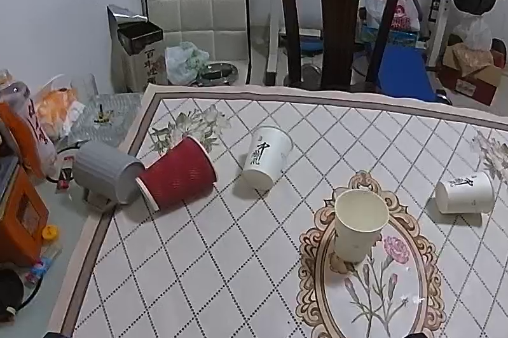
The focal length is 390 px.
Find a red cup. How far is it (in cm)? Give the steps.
Location: (185, 173)
Edges: (147, 204), (207, 154)
Span in the image = sqrt((207 - 147)**2 + (204 - 154)**2) = 78 px
Physical span ~ 11.9 cm
Depth = focal length * physical span / span in the image = 390 * 11.9 / 78 = 59.5 cm
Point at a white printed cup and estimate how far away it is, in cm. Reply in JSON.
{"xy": [458, 196], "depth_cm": 54.9}
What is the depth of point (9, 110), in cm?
55.8
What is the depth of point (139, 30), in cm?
113.4
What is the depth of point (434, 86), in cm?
201.2
